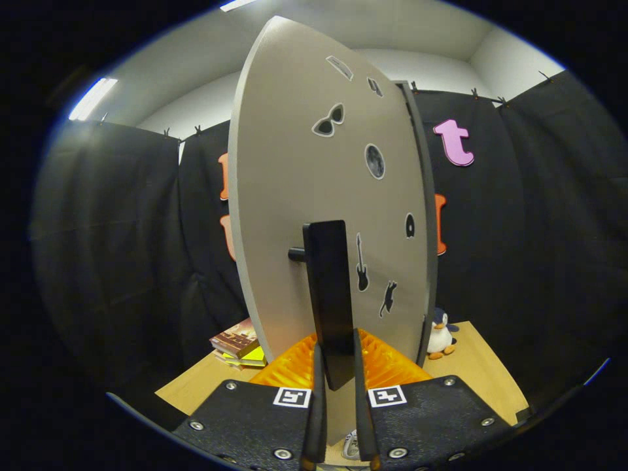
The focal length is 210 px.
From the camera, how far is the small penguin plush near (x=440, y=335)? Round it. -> Around 54 centimetres
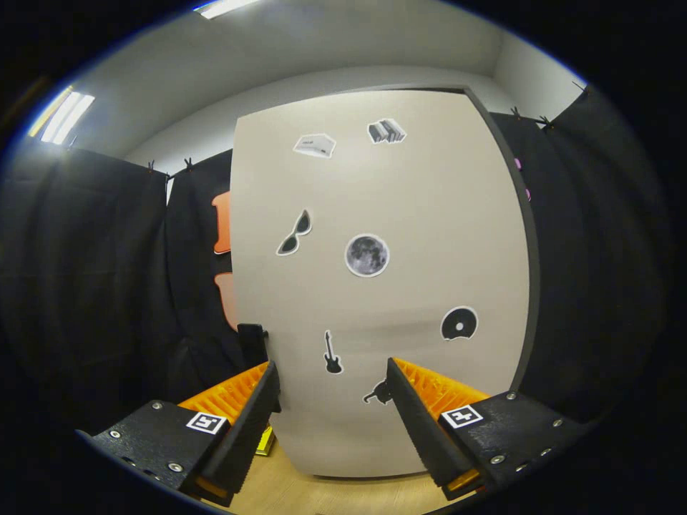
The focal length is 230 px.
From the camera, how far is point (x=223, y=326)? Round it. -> Around 77 centimetres
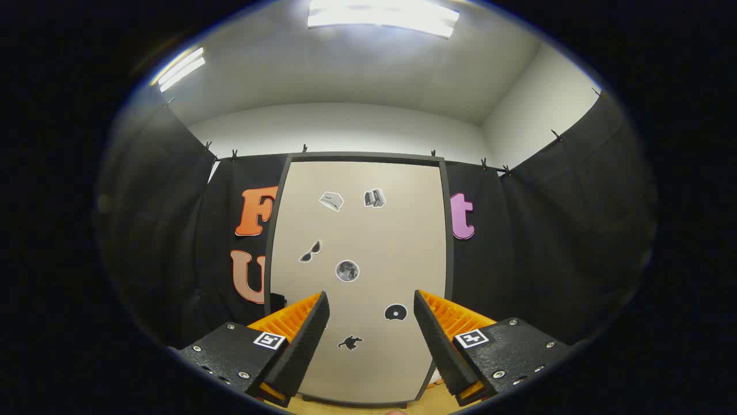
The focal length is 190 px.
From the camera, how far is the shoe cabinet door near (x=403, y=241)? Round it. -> Around 34 centimetres
